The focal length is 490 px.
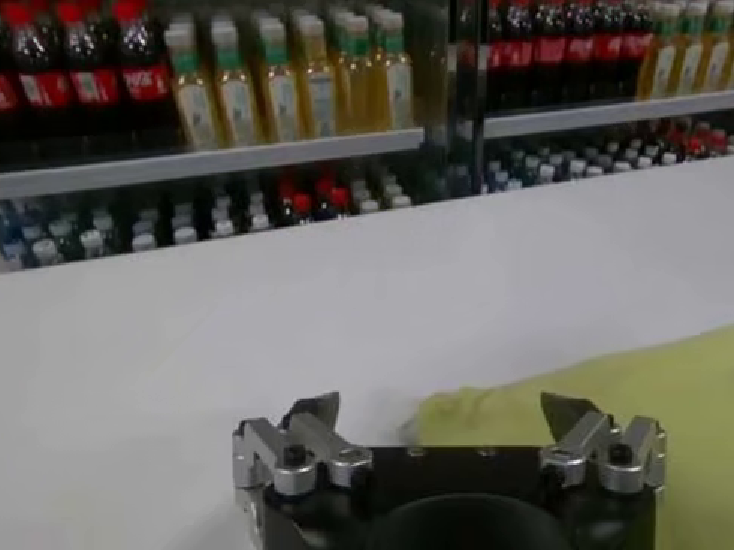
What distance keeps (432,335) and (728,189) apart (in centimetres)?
39.0

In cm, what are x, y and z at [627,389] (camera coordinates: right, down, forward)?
(14.2, 6.3, 25.6)

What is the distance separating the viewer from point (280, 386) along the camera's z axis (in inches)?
11.01

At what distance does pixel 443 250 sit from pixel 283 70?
0.61 meters

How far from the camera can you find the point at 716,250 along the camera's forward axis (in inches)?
14.74

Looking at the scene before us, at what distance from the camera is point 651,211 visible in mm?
439

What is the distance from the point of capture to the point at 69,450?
0.25m

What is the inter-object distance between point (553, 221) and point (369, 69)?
60.2cm

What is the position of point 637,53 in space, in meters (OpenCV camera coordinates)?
(0.582, -0.477, 1.011)

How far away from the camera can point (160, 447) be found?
0.25 m

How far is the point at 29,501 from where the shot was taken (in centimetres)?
23.0

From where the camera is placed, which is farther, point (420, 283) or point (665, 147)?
point (665, 147)

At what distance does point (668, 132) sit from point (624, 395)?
127.2cm

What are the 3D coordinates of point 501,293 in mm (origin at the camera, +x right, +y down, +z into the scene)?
(96, 13, 342)

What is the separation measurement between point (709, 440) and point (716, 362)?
0.07 m

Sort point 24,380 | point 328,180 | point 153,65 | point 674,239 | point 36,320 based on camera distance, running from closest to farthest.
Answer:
point 24,380
point 36,320
point 674,239
point 153,65
point 328,180

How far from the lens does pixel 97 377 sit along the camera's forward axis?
296 mm

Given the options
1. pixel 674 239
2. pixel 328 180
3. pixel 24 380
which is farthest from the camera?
pixel 328 180

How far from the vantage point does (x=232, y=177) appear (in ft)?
3.60

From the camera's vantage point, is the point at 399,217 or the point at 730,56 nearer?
the point at 399,217

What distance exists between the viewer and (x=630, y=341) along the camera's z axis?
29.1 cm

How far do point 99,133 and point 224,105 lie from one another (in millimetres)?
207

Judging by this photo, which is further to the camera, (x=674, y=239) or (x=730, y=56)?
(x=730, y=56)
